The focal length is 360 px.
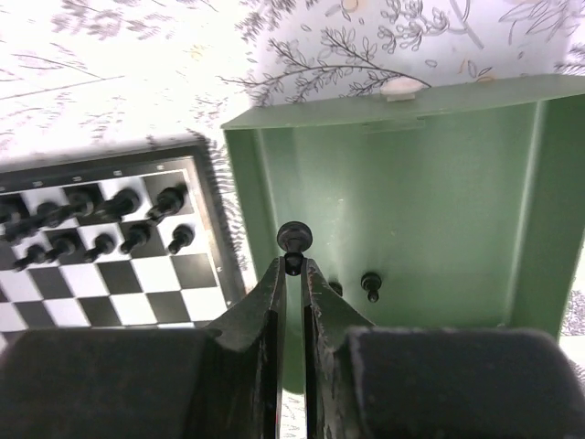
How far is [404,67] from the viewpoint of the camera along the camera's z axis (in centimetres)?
21.2

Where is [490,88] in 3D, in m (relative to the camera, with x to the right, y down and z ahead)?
(0.103, -0.072, 0.188)

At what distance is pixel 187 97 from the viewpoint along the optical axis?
0.232 metres

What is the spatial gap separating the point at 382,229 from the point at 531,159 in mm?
104

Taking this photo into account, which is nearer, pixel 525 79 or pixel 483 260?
pixel 525 79

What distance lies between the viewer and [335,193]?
0.250m

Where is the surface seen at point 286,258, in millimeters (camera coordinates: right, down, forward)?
(-4, 14, 149)

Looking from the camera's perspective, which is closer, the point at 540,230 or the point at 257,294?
the point at 257,294

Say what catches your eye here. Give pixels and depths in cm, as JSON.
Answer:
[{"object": "green tray", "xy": [393, 101], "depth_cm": 18.6}]

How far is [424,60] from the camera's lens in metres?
0.209

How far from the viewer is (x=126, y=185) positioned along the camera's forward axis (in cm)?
24.6

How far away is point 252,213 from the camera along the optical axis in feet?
0.702

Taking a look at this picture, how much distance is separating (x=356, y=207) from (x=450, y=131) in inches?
3.03

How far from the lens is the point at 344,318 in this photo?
0.085 meters

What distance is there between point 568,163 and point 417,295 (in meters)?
0.135

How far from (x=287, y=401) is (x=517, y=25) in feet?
1.154

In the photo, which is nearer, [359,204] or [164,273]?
[359,204]

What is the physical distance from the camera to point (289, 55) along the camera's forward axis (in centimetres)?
21.5
